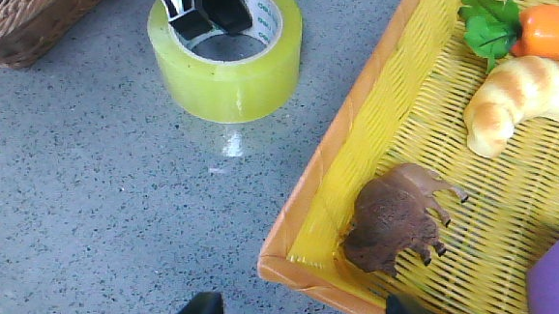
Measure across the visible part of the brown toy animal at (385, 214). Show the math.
Actual size ≈ 5.5 cm
Endpoints: (355, 202), (438, 237)
Apparent size = √((438 - 355)² + (237 - 202)²) = 90 px
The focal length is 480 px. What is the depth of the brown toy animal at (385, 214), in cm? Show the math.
Depth = focal length × actual size / apparent size = 480 × 5.5 / 90 = 29.3 cm
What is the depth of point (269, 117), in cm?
37.0
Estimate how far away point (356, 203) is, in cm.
29.9
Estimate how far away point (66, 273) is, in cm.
30.9
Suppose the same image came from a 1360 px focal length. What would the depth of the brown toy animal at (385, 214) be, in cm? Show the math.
Depth = focal length × actual size / apparent size = 1360 × 5.5 / 90 = 83.1 cm
